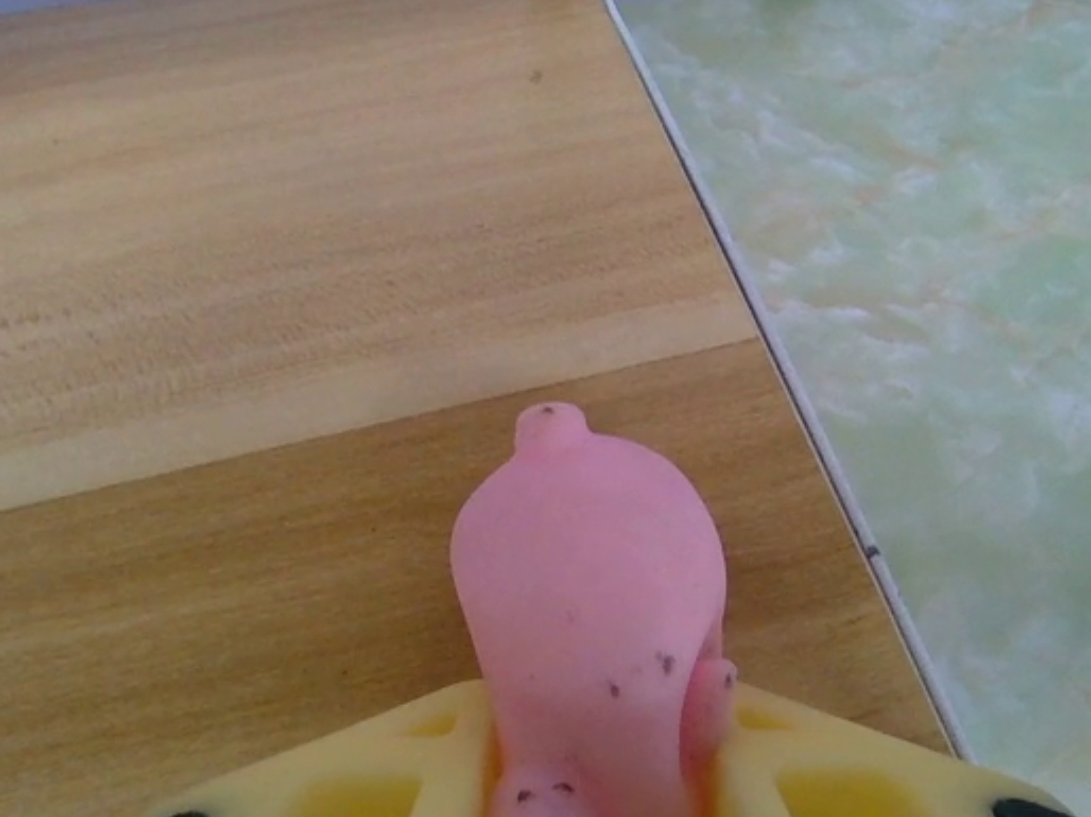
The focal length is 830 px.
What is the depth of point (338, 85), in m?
0.161
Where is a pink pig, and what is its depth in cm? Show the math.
Pixel: (584, 548)
Endpoints: (479, 667), (720, 642)
Apparent size = √((720 - 479)² + (667 - 642)²) = 242 px
True size ≈ 2.2 cm
Depth = focal length · true size / apparent size = 830 · 2.2 / 242 = 7.5 cm
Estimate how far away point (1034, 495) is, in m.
0.295
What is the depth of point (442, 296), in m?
0.135
